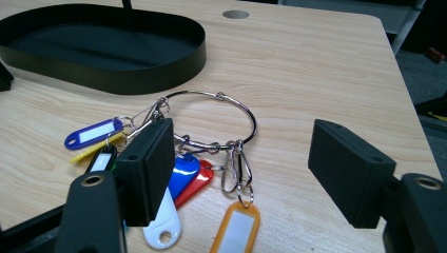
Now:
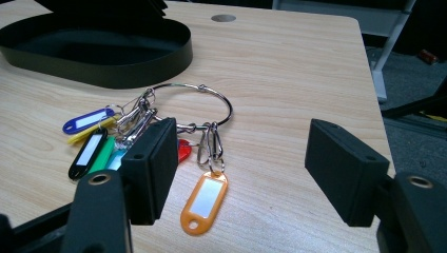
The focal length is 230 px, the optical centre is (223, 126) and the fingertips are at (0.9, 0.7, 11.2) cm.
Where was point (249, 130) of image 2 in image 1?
[277, 148]
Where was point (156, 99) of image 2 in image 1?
[170, 109]
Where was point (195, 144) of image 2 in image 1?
[219, 167]
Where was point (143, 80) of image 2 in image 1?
[154, 85]
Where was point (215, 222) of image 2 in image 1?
out of view
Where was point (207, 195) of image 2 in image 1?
[237, 233]
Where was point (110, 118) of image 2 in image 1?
[119, 133]
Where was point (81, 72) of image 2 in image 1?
[85, 75]
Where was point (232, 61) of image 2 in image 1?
[250, 64]
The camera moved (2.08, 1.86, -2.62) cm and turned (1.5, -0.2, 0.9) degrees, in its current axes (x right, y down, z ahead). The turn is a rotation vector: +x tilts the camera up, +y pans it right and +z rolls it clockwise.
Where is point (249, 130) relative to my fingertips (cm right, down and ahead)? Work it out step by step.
Match in image 1: (277, 148)
Lens distortion: small
Without the rotation = (277, 148) rotated by (-1.5, 0.2, -0.9) degrees = (278, 153)
Parallax in x = 278 - 249 = 29 px
Pixels from centre = 278 - 223 = 55 px
Depth = (focal length * move right - pixels from centre * move ahead) / parallax = (230 * 2.08 - 55 * (-2.62)) / 29 = (478.4 - (-144.1)) / 29 = 622.5 / 29 = 21.5 cm
Right of the camera = (x - centre x) * depth / focal length = (249 - 223) * 21.5 / 230 = 2.4 cm
Down from the camera = (y - centre y) * depth / focal length = (130 - 126) * 21.5 / 230 = 0.4 cm
Offset = (right, down, depth) - fingertips = (2.4, 0.4, 21.5) - (0.9, 0.7, 11.2) = (1.5, -0.3, 10.3) cm
Between the fingers? no
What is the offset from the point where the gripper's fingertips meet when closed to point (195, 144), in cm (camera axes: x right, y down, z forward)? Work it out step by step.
Match in image 1: (219, 167)
Lens distortion: small
Without the rotation = (219, 167) rotated by (-1.5, 0.2, -0.9) degrees = (220, 173)
Parallax in y = 173 - 144 = 29 px
Pixels from centre = 173 - 126 = 47 px
Depth = (focal length * move down - pixels from centre * move ahead) / parallax = (230 * 1.86 - 47 * (-2.62)) / 29 = (427.8 - (-123.14)) / 29 = 550.94 / 29 = 19.0 cm
Right of the camera = (x - centre x) * depth / focal length = (195 - 223) * 19.0 / 230 = -2.3 cm
Down from the camera = (y - centre y) * depth / focal length = (144 - 126) * 19.0 / 230 = 1.5 cm
Offset = (right, down, depth) - fingertips = (-2.3, 1.5, 19.0) - (0.9, 0.7, 11.2) = (-3.2, 0.8, 7.8) cm
Between the fingers? no
